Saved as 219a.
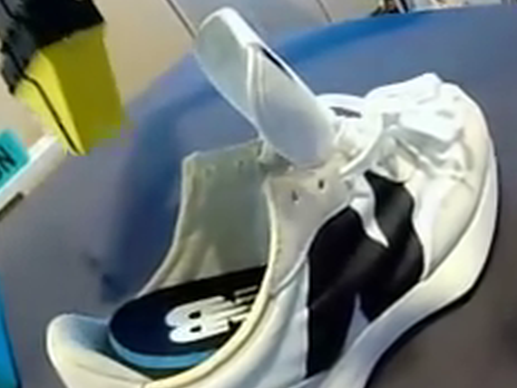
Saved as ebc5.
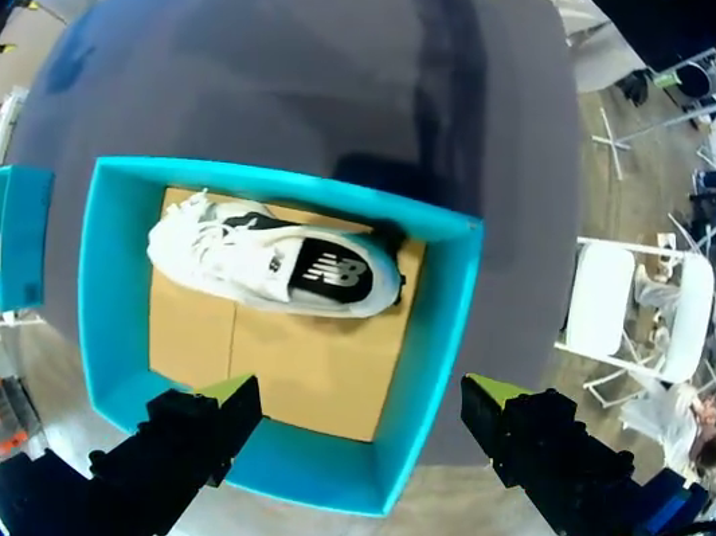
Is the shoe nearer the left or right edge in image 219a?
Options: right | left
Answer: right
